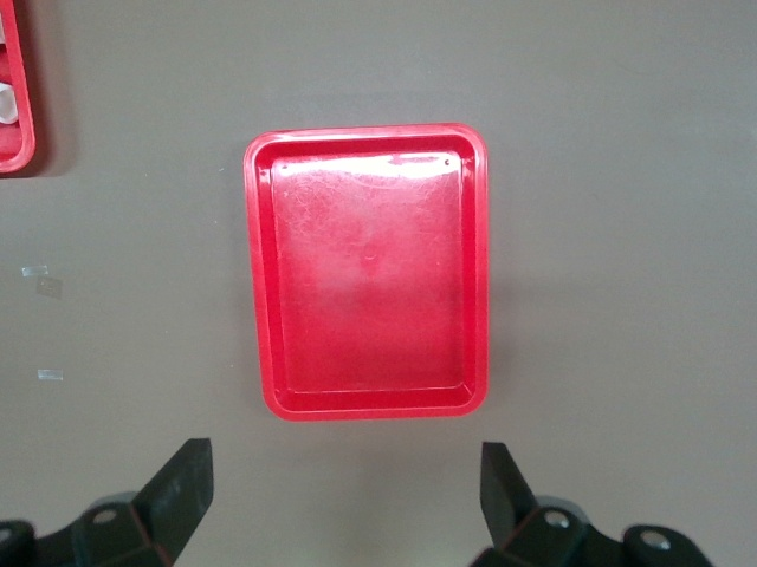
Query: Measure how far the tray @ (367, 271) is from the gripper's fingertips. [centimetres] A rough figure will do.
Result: Approx. 38 centimeters.
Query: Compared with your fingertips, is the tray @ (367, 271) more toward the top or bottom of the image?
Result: Top.
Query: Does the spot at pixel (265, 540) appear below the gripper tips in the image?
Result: Yes.
